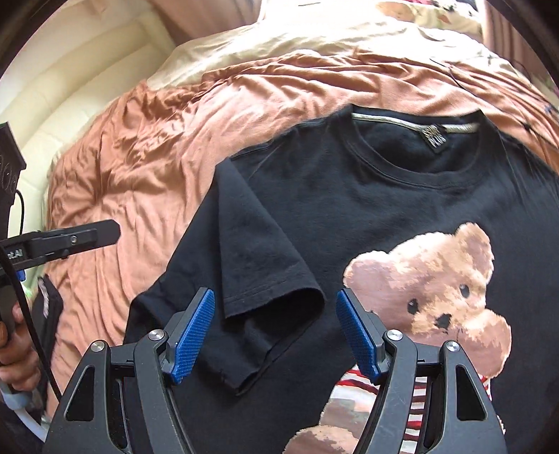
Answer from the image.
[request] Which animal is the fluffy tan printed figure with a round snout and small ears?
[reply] A teddy bear
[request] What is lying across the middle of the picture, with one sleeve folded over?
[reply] It is a black T-shirt.
[request] the depth at the spot at (365, 320)? In meters, please.
[reply] 0.086
[request] What is the distance between the camera and the spot at (284, 152)? In meters, please.
[reply] 0.264
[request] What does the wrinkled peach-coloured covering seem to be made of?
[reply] Fabric
[request] Determine whether the spot at (106, 314) or the bedspread at (134, 165) is closer to the camera.
[reply] spot at (106, 314)
[request] Give me the direct distance from the bedspread at (134, 165) to the spot at (365, 320). In meters, please.
[reply] 0.573
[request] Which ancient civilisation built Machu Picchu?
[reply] The Inca
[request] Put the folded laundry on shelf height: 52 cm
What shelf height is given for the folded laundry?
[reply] 52 cm
